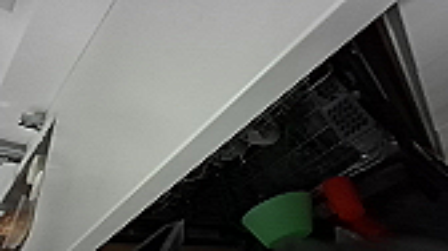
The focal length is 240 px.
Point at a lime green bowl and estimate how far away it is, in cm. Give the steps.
Pixel: (281, 217)
Opposite edges: (250, 229), (310, 209)
Size in the image = sqrt((310 - 250)^2 + (229 - 209)^2) = 63 px
Physical size ≈ 16.4 cm
Depth = focal length * physical size / size in the image = 240 * 16.4 / 63 = 62.5 cm
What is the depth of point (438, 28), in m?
0.21
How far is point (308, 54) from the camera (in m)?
0.18
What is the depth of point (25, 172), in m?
0.95
